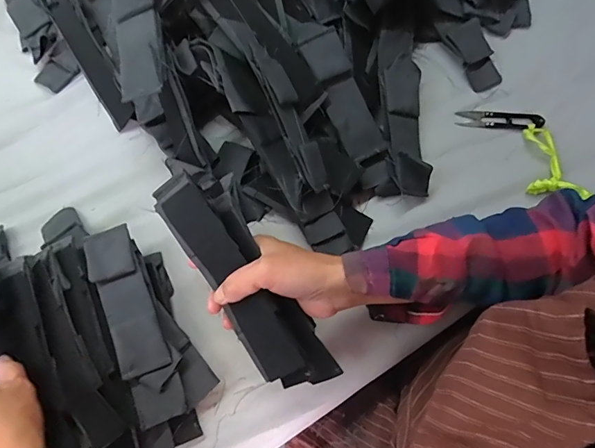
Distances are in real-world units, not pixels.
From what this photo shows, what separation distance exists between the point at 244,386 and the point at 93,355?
5.98 inches

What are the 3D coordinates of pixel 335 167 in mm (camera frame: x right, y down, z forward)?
(44, -64, 457)

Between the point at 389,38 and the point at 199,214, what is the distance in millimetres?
312

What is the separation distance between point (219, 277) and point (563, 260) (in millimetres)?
289

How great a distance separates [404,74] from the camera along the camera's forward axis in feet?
1.59

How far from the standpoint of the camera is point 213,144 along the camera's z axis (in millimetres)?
487

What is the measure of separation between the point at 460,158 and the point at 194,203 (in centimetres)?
32.3

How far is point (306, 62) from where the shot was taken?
17.66 inches

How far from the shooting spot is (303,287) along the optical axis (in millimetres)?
333

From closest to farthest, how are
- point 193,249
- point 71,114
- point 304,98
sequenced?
point 193,249 < point 304,98 < point 71,114

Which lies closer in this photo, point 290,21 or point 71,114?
point 290,21

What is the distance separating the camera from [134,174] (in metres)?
0.49

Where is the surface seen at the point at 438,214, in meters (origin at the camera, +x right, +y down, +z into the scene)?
(0.164, -0.011, 0.468)

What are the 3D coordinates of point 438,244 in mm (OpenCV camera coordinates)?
(119, 17, 337)

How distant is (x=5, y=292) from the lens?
0.37m

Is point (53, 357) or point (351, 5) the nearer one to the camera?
point (53, 357)

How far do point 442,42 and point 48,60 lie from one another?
20.15 inches

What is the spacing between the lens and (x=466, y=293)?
348 millimetres

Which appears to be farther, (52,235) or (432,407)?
(52,235)

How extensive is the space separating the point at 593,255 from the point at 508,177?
20.5 cm

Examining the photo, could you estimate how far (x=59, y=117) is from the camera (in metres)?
0.52

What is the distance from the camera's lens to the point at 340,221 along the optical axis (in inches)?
17.93

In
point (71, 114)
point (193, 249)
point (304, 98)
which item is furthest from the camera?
point (71, 114)
